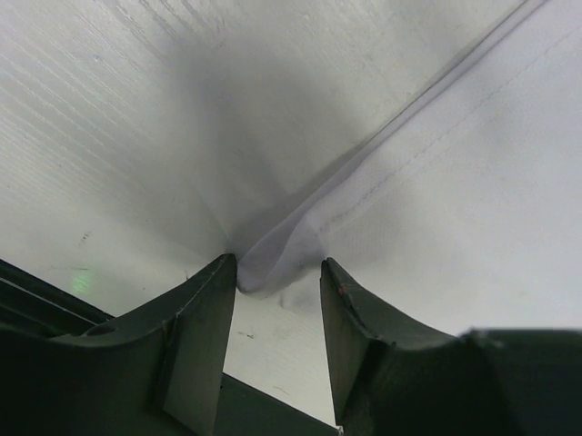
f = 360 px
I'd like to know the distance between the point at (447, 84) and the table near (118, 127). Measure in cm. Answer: 10.1 centimeters
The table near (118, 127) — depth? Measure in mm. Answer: 110 millimeters
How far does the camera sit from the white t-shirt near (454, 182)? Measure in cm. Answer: 12.8 centimeters
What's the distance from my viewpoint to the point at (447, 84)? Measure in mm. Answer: 106 millimeters
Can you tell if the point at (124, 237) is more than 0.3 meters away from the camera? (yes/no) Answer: no
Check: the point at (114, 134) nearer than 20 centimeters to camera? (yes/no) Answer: yes
